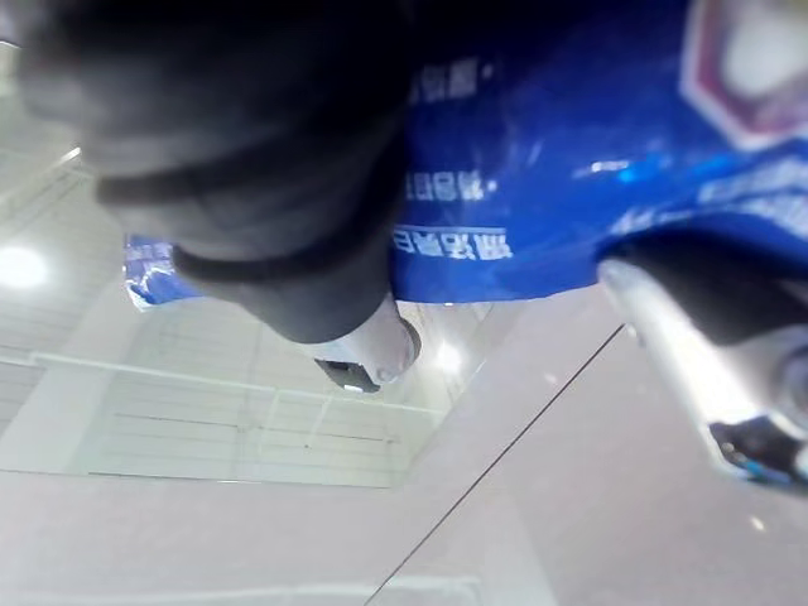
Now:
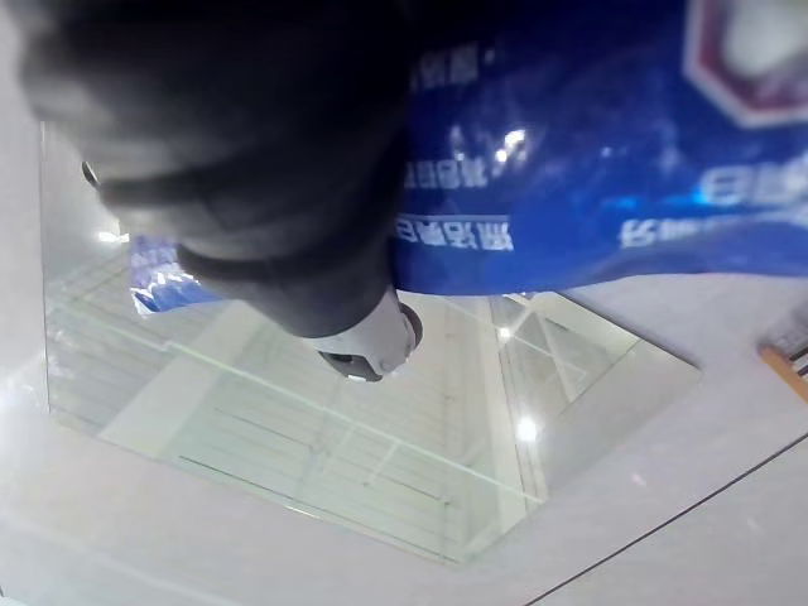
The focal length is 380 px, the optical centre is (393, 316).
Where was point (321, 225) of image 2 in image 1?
on the gripper
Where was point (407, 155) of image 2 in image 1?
on the gripper
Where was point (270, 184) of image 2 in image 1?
on the gripper
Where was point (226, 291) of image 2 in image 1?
on the gripper
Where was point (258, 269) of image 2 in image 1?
on the gripper
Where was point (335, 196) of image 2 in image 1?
on the gripper
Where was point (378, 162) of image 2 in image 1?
on the gripper
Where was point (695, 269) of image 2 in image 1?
moved
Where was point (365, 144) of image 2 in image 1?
on the gripper
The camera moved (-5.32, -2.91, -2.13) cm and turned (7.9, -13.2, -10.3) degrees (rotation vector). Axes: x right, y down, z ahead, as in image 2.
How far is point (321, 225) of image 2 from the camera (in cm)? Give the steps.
Same point in image 1: it moves with the camera, so can't triangulate
Estimated depth ≈ 6.3 cm
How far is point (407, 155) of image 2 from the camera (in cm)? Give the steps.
Same point in image 1: it moves with the camera, so can't triangulate
Estimated depth ≈ 6.9 cm
